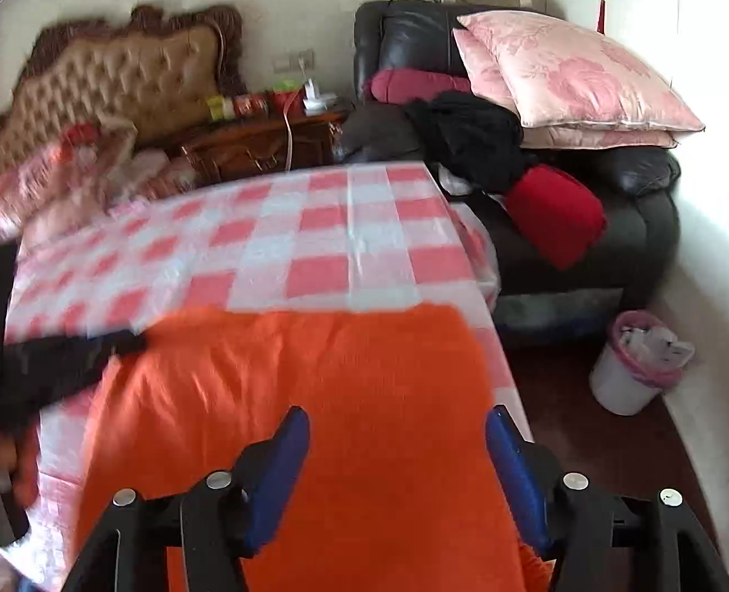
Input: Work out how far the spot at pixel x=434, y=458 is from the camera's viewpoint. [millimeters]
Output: 150 millimeters
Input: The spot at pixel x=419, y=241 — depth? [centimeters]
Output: 32.7 centimeters
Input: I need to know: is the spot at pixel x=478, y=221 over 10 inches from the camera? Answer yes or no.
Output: yes
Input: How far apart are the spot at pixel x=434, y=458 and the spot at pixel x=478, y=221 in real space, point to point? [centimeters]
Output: 52.4 centimeters
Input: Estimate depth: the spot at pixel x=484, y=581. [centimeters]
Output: 9.8 centimeters
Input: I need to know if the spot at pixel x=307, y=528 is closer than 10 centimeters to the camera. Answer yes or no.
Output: no
